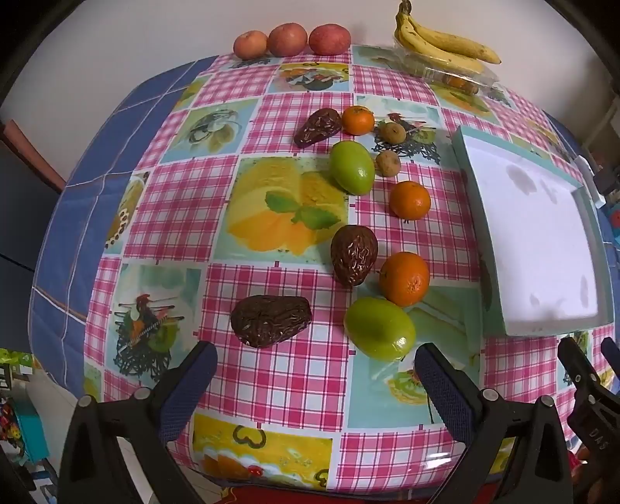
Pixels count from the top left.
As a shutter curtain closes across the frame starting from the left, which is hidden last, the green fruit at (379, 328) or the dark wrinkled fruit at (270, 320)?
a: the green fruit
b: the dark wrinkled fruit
a: the green fruit
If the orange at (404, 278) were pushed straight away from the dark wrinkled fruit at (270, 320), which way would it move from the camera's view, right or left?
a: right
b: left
a: right
